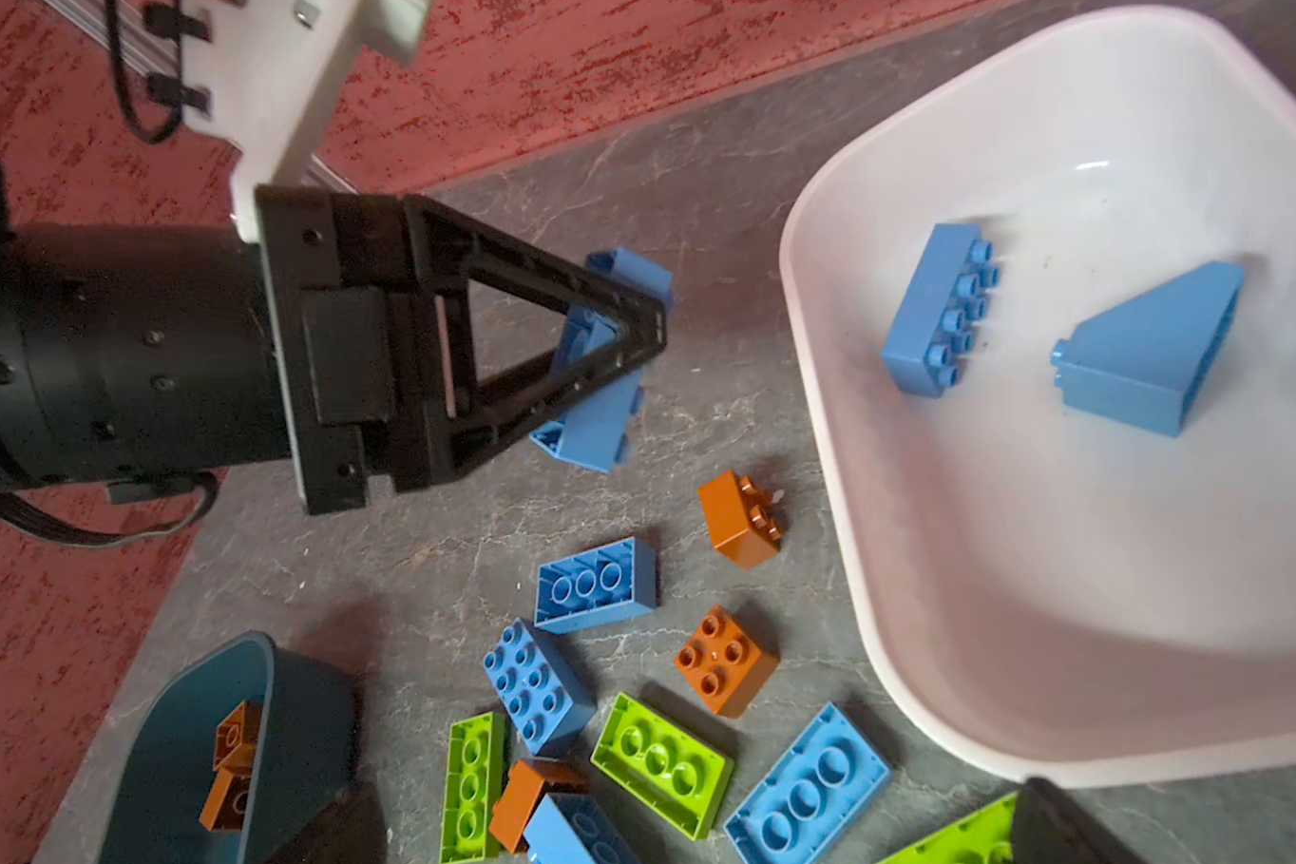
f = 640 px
In the robot's view, is the orange brick at (725, 666) narrower than 2 cm? Format: JSON -> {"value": false}
Looking through the camera, how would the blue brick at (826, 777) have to move, left/right, up/down and forward/back, to end up at the orange brick at (725, 666)? In centimetres, please. Count left and up and forward as positive. Format: JSON -> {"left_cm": 3.6, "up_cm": 3.0, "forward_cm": 2.9}
